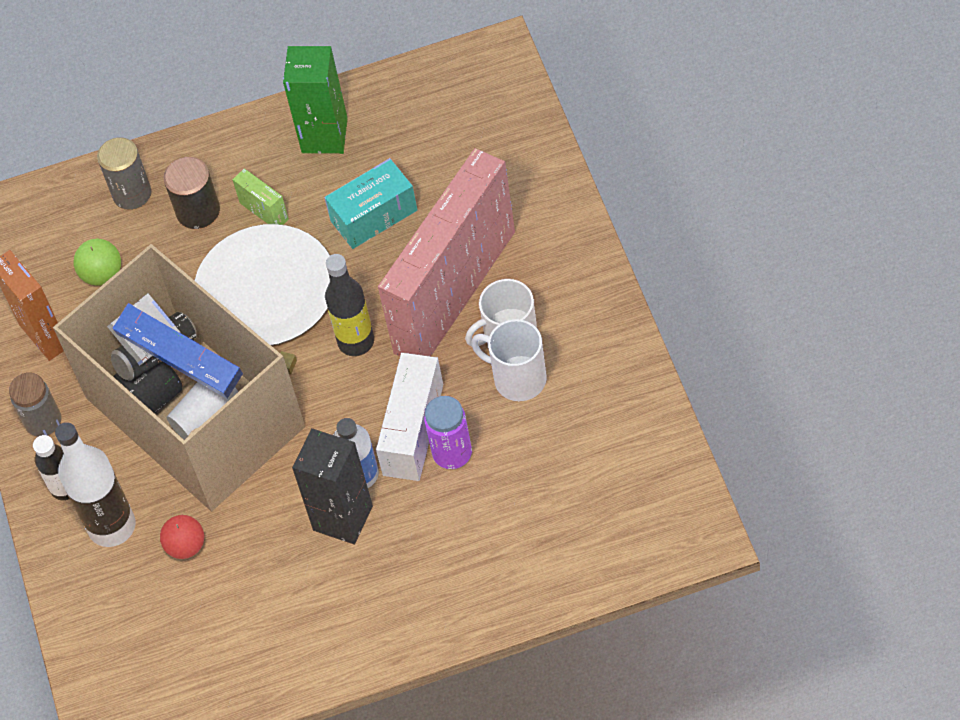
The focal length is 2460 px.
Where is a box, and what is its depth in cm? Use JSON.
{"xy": [448, 256], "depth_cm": 377.2}
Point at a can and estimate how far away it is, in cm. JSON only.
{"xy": [191, 192], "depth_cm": 395.6}
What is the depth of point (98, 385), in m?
3.761
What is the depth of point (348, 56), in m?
5.030
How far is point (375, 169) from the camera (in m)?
3.988
